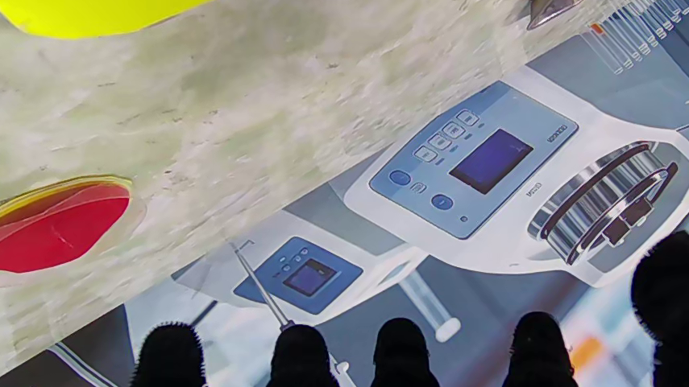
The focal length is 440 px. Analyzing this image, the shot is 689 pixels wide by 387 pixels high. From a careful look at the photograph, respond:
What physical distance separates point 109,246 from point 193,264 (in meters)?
0.240

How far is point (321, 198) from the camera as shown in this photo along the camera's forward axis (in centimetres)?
62.1

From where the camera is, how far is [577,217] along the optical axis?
655 mm

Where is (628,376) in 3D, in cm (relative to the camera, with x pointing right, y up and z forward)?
(40.6, -26.2, 57.0)

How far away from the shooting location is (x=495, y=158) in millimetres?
675

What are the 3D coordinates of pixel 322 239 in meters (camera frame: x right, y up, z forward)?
(-0.027, -0.062, 0.597)

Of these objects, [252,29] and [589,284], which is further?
[589,284]

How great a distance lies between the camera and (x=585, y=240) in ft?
2.104

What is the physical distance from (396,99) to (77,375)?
0.466 metres

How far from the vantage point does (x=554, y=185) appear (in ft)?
2.206

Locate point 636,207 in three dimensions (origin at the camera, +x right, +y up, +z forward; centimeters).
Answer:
(49.0, -2.4, 68.1)

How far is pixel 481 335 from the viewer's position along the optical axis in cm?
56.7

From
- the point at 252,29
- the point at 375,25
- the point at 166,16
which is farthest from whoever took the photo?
the point at 375,25

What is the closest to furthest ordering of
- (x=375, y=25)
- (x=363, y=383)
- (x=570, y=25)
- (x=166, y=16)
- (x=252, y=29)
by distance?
(x=166, y=16) → (x=252, y=29) → (x=375, y=25) → (x=363, y=383) → (x=570, y=25)

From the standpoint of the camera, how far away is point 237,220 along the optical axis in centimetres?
48.4

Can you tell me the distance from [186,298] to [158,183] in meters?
0.306

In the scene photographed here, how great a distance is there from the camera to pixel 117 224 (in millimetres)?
319

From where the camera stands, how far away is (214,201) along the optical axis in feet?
1.292

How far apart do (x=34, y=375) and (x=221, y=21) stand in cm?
50.8

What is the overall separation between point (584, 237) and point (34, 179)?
0.671 m

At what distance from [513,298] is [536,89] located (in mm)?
380

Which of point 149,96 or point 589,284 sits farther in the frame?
point 589,284

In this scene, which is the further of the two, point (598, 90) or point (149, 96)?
point (598, 90)
